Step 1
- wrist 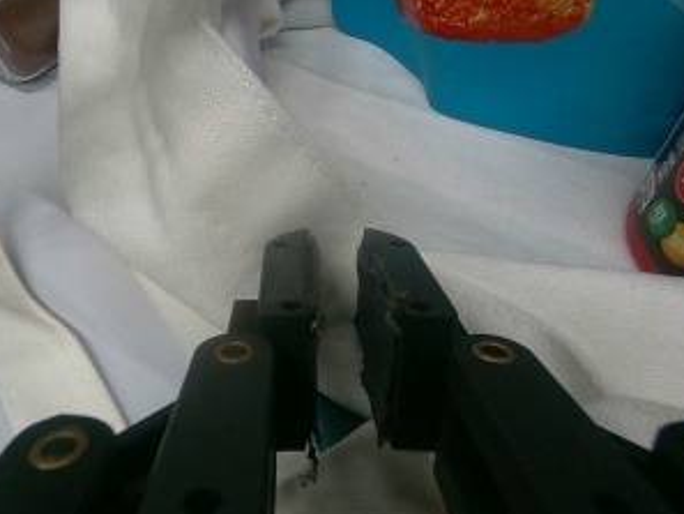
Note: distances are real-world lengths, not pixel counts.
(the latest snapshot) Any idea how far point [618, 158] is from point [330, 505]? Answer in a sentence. The segment joining point [618, 158] and point [330, 505] has a length of 134mm.
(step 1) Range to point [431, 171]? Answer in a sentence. The scene depth at point [431, 171] is 161mm.
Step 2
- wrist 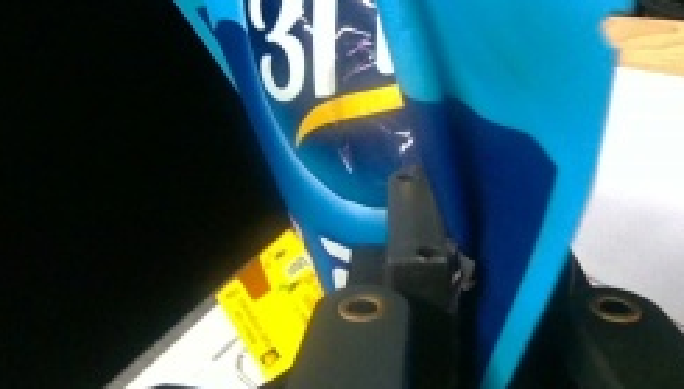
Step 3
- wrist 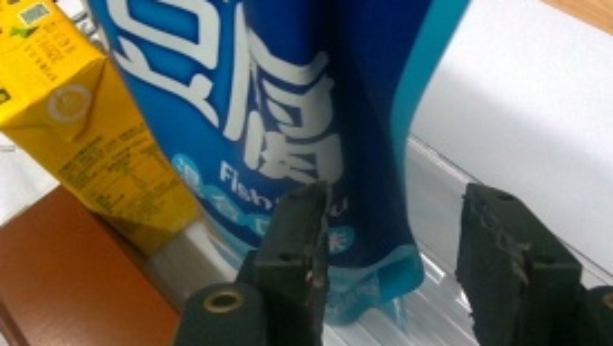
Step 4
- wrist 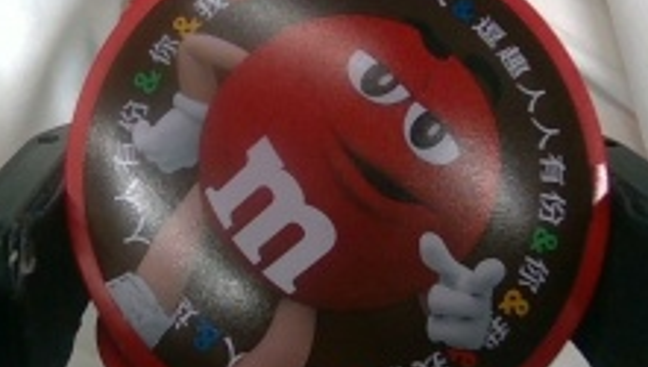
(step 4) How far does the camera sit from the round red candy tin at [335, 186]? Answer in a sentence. The camera sees the round red candy tin at [335, 186] at a depth of 81mm.
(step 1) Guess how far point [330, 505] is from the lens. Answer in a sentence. From the lens, point [330, 505] is about 85mm away.
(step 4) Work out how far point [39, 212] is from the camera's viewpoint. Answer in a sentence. The scene depth at point [39, 212] is 72mm.
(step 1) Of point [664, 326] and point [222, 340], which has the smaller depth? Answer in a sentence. Measured from the camera, the closer of point [664, 326] and point [222, 340] is point [222, 340].
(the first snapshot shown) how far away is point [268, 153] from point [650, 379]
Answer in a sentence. The Euclidean distance from point [650, 379] to point [268, 153] measures 81mm.
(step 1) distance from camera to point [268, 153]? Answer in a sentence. Looking through the camera, point [268, 153] is about 96mm away.
